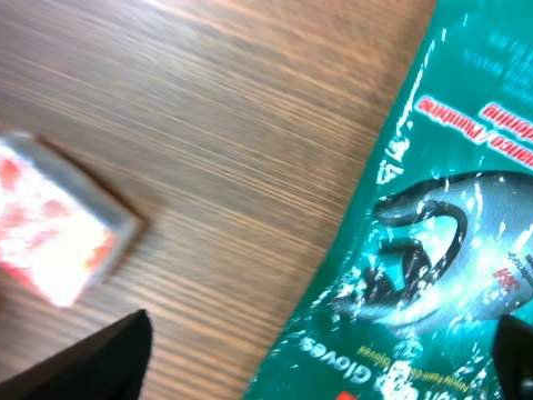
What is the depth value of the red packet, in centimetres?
approx. 16.7 cm

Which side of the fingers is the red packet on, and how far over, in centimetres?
12.7 cm to the left

